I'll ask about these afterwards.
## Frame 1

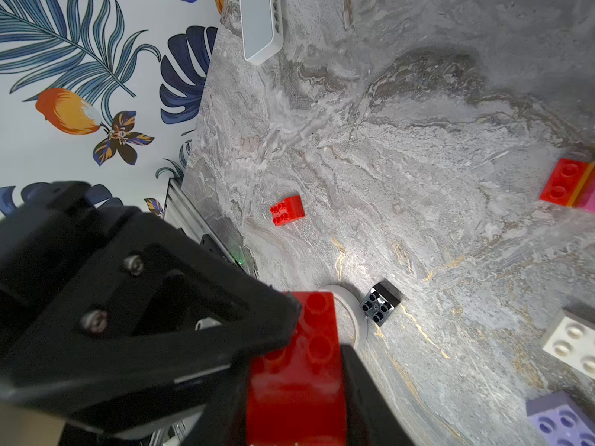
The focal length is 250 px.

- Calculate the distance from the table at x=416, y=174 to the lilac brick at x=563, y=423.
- about 8.7 inches
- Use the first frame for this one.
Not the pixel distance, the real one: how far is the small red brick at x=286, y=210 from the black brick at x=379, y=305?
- about 6.9 inches
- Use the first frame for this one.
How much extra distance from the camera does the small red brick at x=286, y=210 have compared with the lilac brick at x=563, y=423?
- about 7.0 inches
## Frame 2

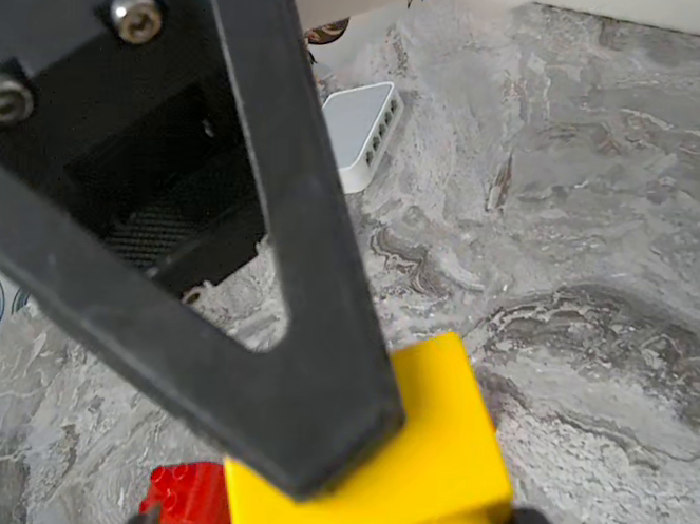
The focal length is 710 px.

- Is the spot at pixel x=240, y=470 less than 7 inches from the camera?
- yep
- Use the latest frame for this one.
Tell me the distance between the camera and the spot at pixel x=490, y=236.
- about 17.3 inches
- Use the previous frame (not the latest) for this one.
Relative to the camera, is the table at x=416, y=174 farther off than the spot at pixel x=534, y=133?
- yep
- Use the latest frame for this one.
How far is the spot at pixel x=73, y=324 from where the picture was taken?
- about 3.5 inches
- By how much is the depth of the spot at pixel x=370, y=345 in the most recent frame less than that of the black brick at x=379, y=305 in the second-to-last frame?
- 7.6 inches
